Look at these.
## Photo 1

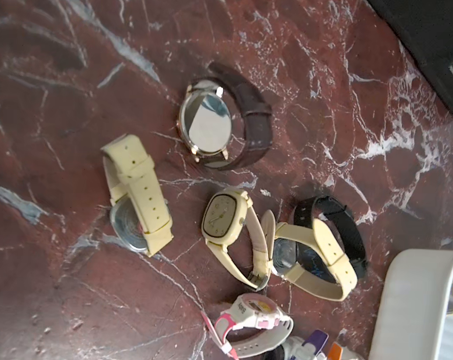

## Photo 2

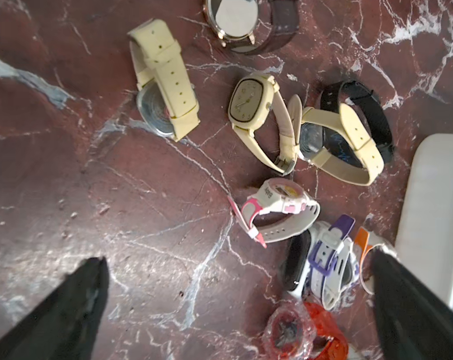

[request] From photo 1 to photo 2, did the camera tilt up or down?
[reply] down
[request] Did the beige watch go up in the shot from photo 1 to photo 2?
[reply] yes
